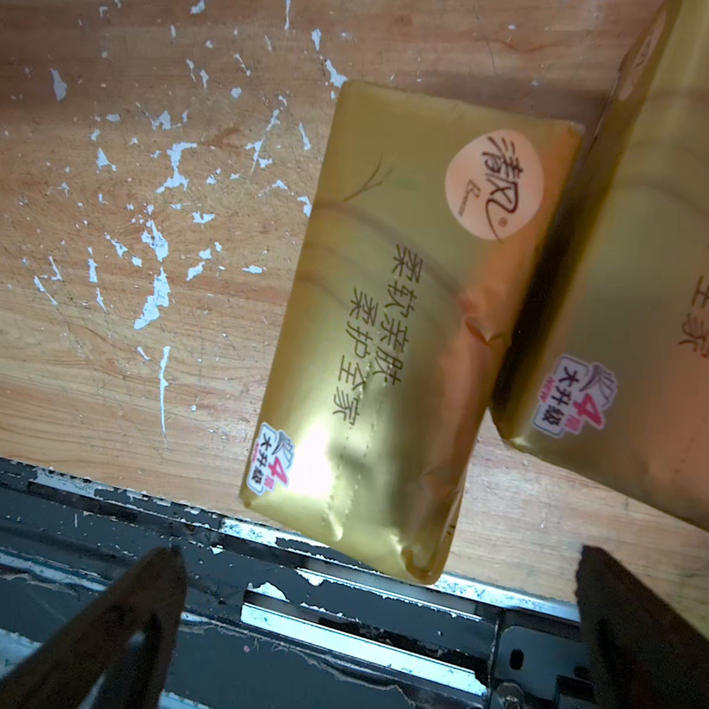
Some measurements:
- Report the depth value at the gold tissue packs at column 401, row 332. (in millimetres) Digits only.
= 130
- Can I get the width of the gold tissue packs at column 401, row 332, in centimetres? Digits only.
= 7.8
